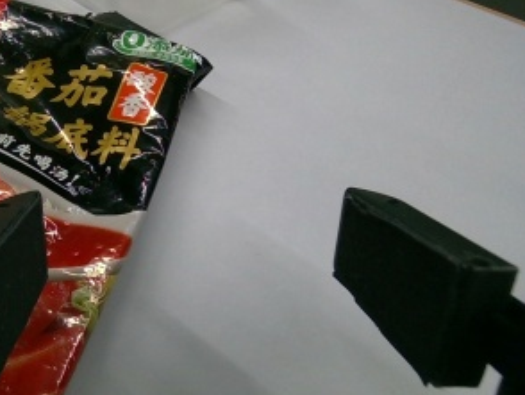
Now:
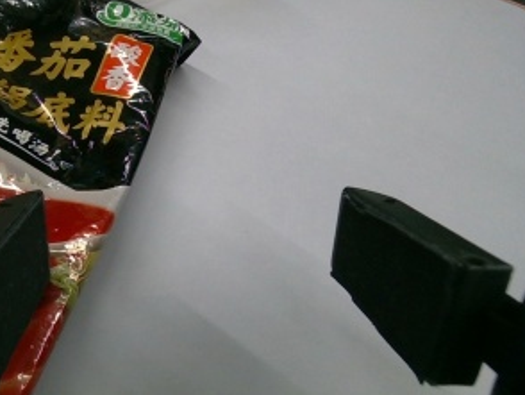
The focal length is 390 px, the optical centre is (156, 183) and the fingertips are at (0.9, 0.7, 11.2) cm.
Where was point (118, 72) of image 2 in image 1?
[134, 99]
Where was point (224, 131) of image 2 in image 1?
[236, 155]
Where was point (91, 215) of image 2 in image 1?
[110, 239]
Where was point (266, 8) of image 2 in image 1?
[276, 31]
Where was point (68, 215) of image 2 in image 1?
[88, 239]
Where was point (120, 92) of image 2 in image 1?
[136, 118]
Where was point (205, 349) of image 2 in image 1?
[220, 370]
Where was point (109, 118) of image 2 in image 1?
[126, 144]
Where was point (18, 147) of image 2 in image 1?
[40, 173]
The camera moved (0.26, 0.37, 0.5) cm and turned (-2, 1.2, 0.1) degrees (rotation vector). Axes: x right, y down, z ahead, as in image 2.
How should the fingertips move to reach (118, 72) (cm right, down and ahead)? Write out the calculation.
Match in image 1: (134, 99)
Lens distortion: small
Without the rotation = (134, 99) rotated by (2, -1.2, -0.1) degrees = (125, 85)
Disparity in y = 85 - 72 = 13 px
Pixels from centre = 85 - 183 = -98 px
Depth = (focal length * move down - pixels from centre * move ahead) / disparity = (390 * 0.37 - (-98) * 0.5) / 13 = (144.3 - (-49)) / 13 = 193.3 / 13 = 14.9 cm
Right of the camera = (x - centre x) * depth / focal length = (118 - 156) * 14.9 / 390 = -1.5 cm
Down from the camera = (y - centre y) * depth / focal length = (72 - 183) * 14.9 / 390 = -4.2 cm
From the fingertips = (right, down, depth) - fingertips = (-1.5, -4.2, 14.9) - (0.9, 0.7, 11.2) = (-2.4, -4.9, 3.7) cm
Would closing now pinch that exact spot? no
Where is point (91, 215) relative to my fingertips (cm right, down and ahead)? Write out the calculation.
Match in image 1: (110, 239)
Lens distortion: small
Without the rotation = (110, 239) rotated by (2, -1.2, -0.1) degrees = (102, 225)
Disparity in x = 102 - 91 = 11 px
Pixels from centre = 102 - 156 = -54 px
Depth = (focal length * move right - pixels from centre * move ahead) / disparity = (390 * 0.26 - (-54) * 0.5) / 11 = (101.4 - (-27)) / 11 = 128.4 / 11 = 11.7 cm
Right of the camera = (x - centre x) * depth / focal length = (91 - 156) * 11.7 / 390 = -1.9 cm
Down from the camera = (y - centre y) * depth / focal length = (215 - 183) * 11.7 / 390 = 1.0 cm
From the fingertips = (right, down, depth) - fingertips = (-1.9, 1.0, 11.7) - (0.9, 0.7, 11.2) = (-2.8, 0.3, 0.5) cm
Would closing now pinch that exact spot? maybe
